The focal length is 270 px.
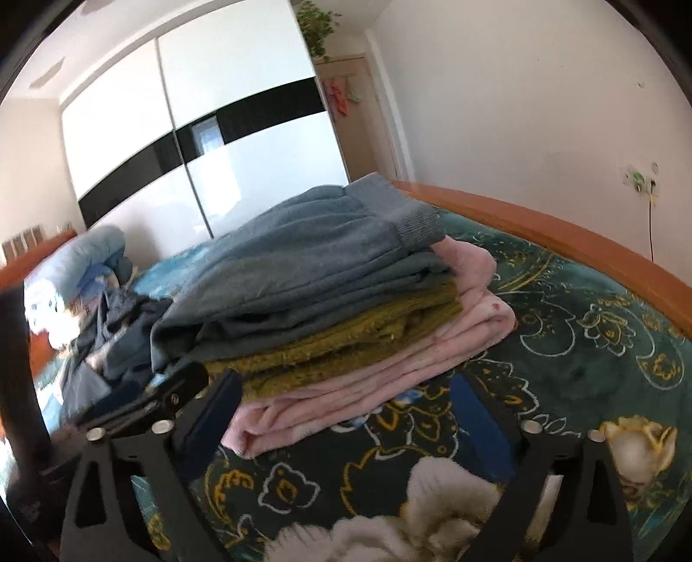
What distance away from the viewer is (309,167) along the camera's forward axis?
1664 millimetres

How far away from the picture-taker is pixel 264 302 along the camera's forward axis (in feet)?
0.581

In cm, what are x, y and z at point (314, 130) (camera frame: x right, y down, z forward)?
(-20.6, -115.2, 155.3)

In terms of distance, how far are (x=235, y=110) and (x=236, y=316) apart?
185.5 centimetres

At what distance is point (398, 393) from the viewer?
0.692 ft

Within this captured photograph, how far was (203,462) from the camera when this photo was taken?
6.2 cm

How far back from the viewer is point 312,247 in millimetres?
198

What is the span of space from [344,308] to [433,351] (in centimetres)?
8.5

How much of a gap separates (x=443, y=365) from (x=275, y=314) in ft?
0.472

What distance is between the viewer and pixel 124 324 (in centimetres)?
39.6

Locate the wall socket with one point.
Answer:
[641, 179]

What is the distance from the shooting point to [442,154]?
2246 mm

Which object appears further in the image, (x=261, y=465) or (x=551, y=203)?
(x=551, y=203)

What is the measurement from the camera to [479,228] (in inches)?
19.22

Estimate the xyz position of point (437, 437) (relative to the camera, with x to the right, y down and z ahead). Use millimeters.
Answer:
(70, 106, 172)

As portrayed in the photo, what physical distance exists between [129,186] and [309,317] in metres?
2.108

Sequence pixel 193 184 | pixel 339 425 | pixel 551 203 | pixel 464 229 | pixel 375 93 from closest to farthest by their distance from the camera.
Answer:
pixel 339 425 → pixel 464 229 → pixel 551 203 → pixel 193 184 → pixel 375 93

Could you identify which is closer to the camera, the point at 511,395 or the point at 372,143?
the point at 511,395

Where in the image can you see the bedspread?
[584, 337]
